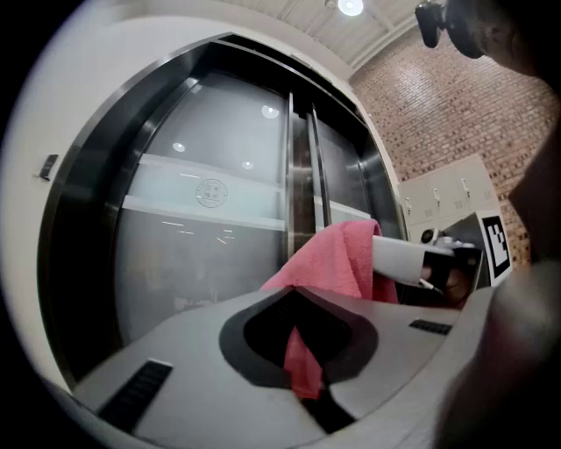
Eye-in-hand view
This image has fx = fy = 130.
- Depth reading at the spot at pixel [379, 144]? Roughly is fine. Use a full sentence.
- Along the camera's viewing axis, the spot at pixel [379, 144] is 141cm out.
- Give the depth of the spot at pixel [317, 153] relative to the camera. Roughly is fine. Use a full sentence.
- Measured from the camera, the spot at pixel [317, 153] is 79cm away.
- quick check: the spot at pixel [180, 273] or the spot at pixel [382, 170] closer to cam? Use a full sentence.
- Between the spot at pixel [180, 273] and the spot at pixel [382, 170], the lens is nearest to the spot at pixel [180, 273].
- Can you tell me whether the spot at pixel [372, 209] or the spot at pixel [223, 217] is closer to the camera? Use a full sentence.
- Measured from the camera, the closer of the spot at pixel [372, 209] and the spot at pixel [223, 217] is the spot at pixel [223, 217].
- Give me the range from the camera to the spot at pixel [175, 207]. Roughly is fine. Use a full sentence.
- The estimated depth of the spot at pixel [175, 207] from the camera is 41cm.
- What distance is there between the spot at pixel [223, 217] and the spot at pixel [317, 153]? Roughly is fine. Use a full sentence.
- The 3D distance between the spot at pixel [223, 217] and the spot at pixel [317, 153] comes to 69cm.
